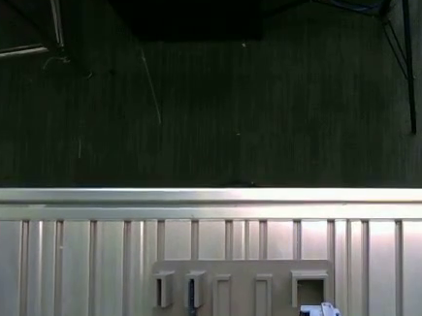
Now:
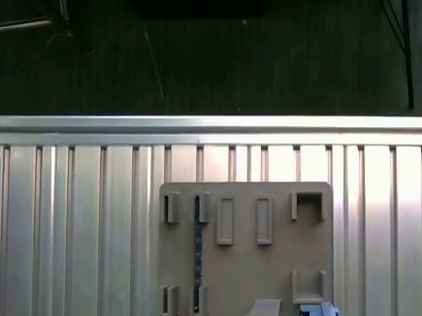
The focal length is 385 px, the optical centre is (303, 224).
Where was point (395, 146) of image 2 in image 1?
[401, 220]
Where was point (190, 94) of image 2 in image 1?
[188, 119]
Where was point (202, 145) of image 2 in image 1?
[197, 220]
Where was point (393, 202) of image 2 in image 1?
[399, 275]
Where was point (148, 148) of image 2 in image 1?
[141, 222]
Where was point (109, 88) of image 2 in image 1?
[105, 113]
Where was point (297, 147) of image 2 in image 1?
[297, 221]
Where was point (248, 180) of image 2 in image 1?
[246, 258]
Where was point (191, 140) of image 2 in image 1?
[186, 214]
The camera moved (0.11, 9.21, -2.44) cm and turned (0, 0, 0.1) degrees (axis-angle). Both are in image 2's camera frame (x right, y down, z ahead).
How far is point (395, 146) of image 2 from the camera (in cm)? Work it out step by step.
Match in image 1: (401, 220)
Lens distortion: small
Without the rotation = (401, 220) rotated by (0, 0, -0.1) degrees = (401, 220)
Shift in y = 220 - 146 = 74 px
Pixels from centre = 220 - 224 = -4 px
Depth = (focal length * move down - pixels from centre * move ahead) / shift = (385 * 9.21 - (-4) * (-2.44)) / 74 = (3545.85 - 9.76) / 74 = 3536.09 / 74 = 47.8 cm
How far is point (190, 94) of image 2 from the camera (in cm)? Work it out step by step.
Match in image 1: (188, 119)
Lens distortion: small
Without the rotation = (188, 119) rotated by (0, 0, -0.1) degrees = (188, 119)
Shift in y = 119 - 94 = 25 px
Pixels from centre = 119 - 224 = -105 px
Depth = (focal length * move down - pixels from centre * move ahead) / shift = (385 * 9.21 - (-105) * (-2.44)) / 25 = (3545.85 - 256.2) / 25 = 3289.65 / 25 = 131.6 cm
